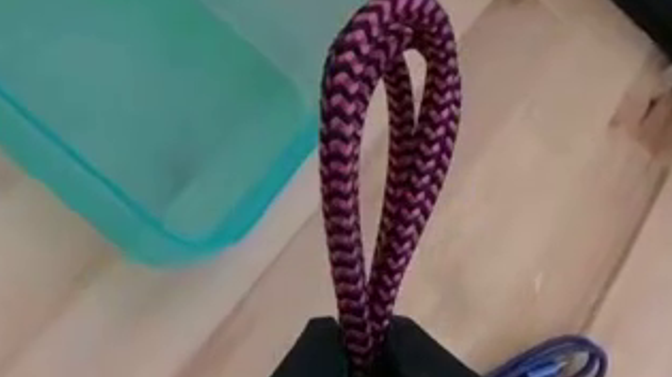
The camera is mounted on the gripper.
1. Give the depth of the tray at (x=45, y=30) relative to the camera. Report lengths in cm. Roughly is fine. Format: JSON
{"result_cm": 28}
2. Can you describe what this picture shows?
A looped, patterned pink and dark cord rises between black gripper fingers above a wooden surface, with a teal plastic container on the left and a bluish-purple cable at the bottom right.
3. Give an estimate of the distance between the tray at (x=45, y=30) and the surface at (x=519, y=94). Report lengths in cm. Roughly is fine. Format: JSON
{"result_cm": 23}
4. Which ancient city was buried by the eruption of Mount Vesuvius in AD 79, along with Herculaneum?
Pompeii
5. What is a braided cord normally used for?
It is normally used for tying, hanging or fastening things.
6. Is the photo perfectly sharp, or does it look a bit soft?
It looks a bit soft, with fine details blurred.
